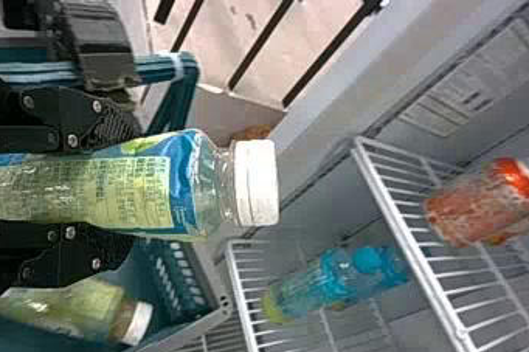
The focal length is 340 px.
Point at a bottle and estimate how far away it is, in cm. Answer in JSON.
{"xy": [346, 275], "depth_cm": 43.6}
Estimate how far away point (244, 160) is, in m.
0.147
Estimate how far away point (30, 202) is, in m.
0.144
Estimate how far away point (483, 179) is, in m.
0.330
